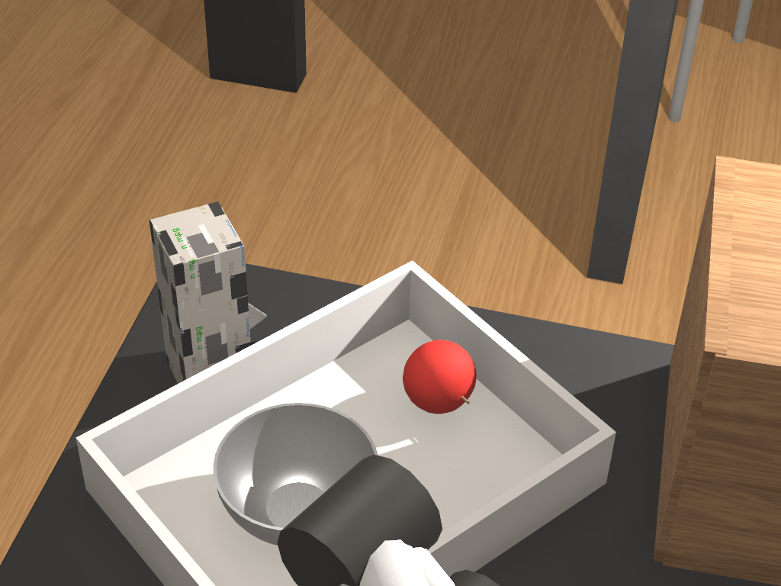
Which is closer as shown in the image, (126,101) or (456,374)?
(456,374)

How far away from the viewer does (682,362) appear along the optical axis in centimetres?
134.2

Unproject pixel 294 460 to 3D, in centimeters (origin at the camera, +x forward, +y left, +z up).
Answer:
(138.7, 9.2, -16.1)

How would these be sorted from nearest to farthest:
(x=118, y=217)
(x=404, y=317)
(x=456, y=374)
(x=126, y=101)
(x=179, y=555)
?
(x=179, y=555)
(x=456, y=374)
(x=404, y=317)
(x=118, y=217)
(x=126, y=101)

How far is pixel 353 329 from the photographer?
149.5 centimetres

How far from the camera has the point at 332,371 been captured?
4.897ft

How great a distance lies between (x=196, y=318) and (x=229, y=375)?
6.8 centimetres

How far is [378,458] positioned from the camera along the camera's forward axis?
104.0 centimetres

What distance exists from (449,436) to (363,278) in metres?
1.434

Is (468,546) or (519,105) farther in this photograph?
(519,105)

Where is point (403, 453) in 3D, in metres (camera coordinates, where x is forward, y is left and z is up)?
(1.414, -0.012, -0.157)

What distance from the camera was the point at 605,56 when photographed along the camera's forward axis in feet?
11.261

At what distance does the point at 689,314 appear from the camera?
1358 millimetres

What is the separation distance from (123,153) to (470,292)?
33.32 inches

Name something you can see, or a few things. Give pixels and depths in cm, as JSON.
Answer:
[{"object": "box", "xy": [200, 288], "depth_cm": 135.6}]

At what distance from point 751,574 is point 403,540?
1.468ft

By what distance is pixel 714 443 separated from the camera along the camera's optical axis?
1.205 metres

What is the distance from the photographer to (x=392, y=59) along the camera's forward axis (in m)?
3.403
